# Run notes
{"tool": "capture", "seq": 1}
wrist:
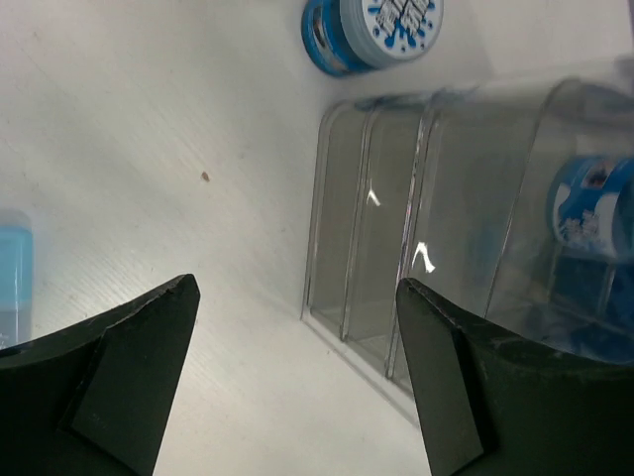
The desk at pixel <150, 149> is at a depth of 24.4 centimeters.
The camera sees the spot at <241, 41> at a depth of 25.5 centimeters.
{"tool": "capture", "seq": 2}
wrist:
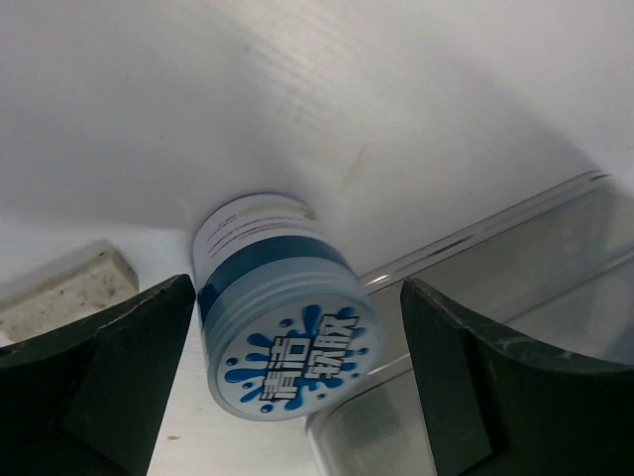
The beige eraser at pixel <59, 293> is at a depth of 16.3 centimeters.
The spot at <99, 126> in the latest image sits 13.8 centimeters from the camera.
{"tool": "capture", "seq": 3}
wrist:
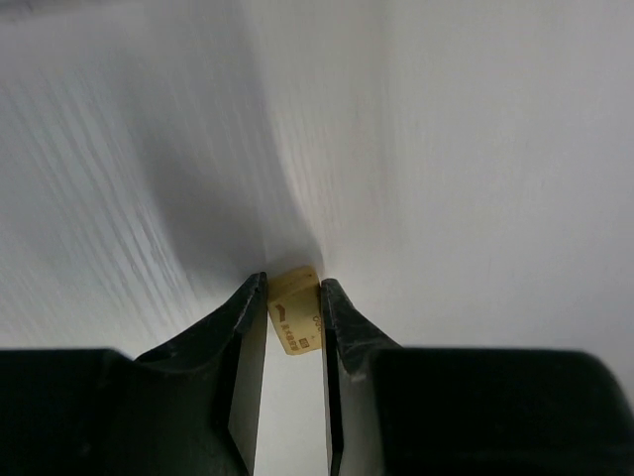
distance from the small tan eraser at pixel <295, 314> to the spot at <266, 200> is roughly 4.2 centimeters
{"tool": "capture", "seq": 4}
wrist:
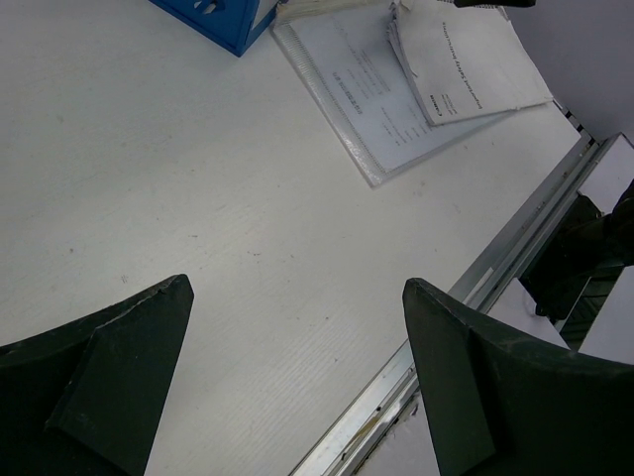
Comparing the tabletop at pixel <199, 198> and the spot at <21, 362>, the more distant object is the tabletop at pixel <199, 198>.
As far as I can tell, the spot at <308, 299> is 36.0 centimeters from the camera.
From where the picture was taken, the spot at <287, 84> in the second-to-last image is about 11.6 centimeters away.
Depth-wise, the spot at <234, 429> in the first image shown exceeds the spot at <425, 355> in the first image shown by 20.5 centimeters.
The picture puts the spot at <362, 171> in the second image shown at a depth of 18.3 centimeters.
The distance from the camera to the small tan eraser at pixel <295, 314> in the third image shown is 14.1 centimeters.
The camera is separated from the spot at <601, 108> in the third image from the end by 21.2 centimeters.
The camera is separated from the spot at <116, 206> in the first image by 24.3 centimeters.
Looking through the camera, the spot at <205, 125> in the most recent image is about 37.7 centimeters away.
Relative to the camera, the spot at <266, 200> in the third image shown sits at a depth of 13.3 centimeters.
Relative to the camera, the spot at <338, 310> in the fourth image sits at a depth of 36.7 centimeters.
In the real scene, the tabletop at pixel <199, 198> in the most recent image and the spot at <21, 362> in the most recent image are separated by 29.5 centimeters, point to point.
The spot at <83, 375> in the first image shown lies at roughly 7.8 centimeters from the camera.
